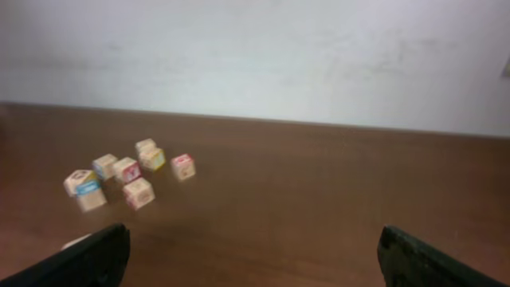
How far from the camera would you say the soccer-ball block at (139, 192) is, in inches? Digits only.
15.1

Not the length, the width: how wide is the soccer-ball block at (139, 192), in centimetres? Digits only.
4.5

